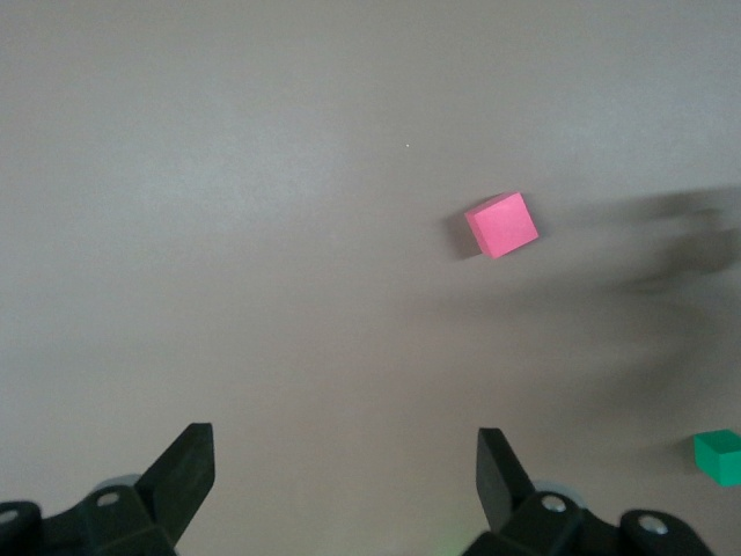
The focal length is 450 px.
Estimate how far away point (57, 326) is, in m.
0.625
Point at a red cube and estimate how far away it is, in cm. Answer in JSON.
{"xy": [503, 222], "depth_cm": 52.7}
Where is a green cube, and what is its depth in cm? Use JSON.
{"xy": [718, 454], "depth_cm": 59.6}
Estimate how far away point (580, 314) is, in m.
0.608
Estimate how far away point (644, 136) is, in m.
0.563
